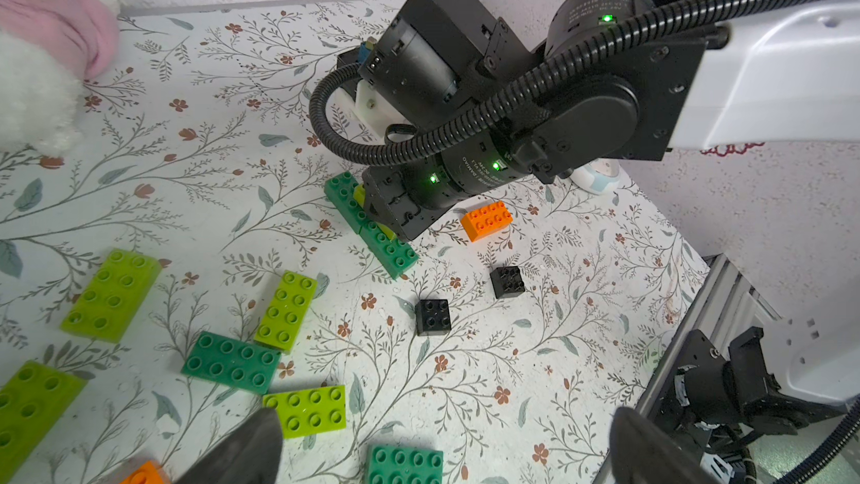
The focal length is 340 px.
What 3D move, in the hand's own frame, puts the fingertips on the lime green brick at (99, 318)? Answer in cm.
left by 26.5, then down by 8.6, then forward by 14.1
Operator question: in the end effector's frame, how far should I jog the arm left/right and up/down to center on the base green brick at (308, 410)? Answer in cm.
left by 11.6, then down by 16.5
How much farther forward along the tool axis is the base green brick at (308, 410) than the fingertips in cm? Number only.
12.7
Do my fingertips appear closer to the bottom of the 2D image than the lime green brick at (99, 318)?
Yes.
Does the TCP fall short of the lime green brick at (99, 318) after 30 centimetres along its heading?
No.
